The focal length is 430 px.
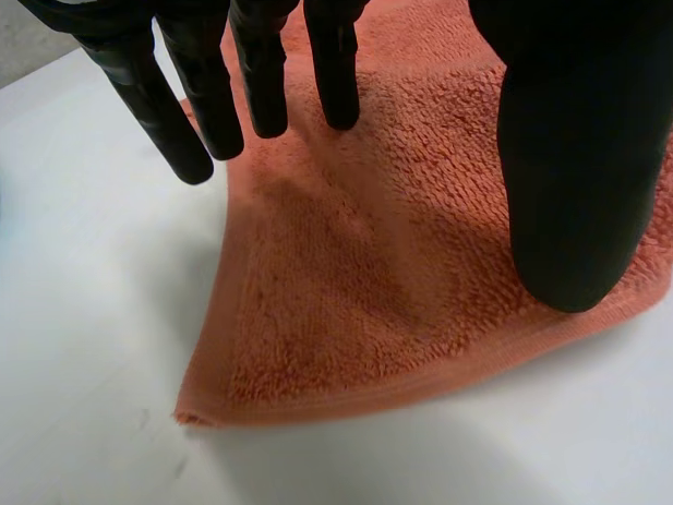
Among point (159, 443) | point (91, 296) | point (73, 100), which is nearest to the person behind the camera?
point (159, 443)

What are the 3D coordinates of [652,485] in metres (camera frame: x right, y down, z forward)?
(0.073, 0.054, 0.098)

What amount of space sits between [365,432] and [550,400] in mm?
51

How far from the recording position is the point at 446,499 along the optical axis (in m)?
0.106

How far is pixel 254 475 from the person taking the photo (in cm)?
12.2

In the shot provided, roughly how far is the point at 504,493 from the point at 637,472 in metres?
0.031

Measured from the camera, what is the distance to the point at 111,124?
30.5cm

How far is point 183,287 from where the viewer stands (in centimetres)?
17.9

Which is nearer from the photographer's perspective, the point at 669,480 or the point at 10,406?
the point at 669,480

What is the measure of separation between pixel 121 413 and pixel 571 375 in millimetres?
145

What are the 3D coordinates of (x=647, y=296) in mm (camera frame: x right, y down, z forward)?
(85, 12, 115)

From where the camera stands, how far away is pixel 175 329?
16.5cm

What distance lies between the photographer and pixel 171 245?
19.8 centimetres

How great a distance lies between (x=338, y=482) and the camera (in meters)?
0.115

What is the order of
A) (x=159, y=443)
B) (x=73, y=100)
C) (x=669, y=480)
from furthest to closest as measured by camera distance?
(x=73, y=100), (x=159, y=443), (x=669, y=480)

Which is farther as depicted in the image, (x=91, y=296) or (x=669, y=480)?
(x=91, y=296)

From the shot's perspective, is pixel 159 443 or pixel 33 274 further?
pixel 33 274

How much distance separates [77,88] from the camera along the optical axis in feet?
1.259

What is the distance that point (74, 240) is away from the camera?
0.735 ft

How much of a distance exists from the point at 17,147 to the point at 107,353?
0.255m

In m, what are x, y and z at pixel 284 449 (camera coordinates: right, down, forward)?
(-0.015, 0.058, 0.124)

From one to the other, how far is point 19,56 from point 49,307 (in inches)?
17.49
